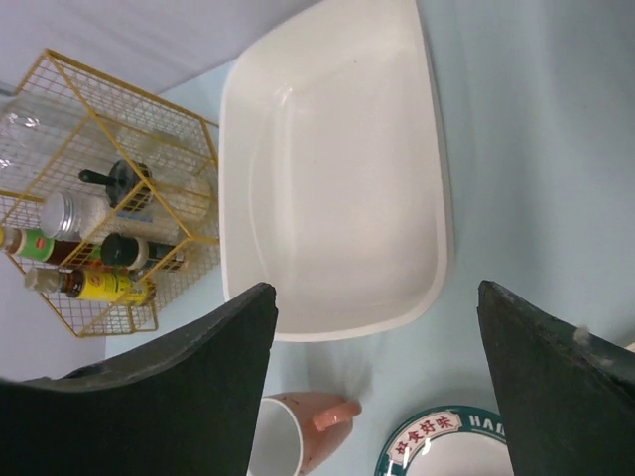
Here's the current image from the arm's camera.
[request] What is the Euclidean distance from the gripper fingertips to the white plate at (334, 183)?
[reply] 38.5 cm
[request] Tell me which way, left or right, the TCP should go for the mug.
[reply] left
[request] How far from the camera would you say the mug is?
[reply] 39.1 cm
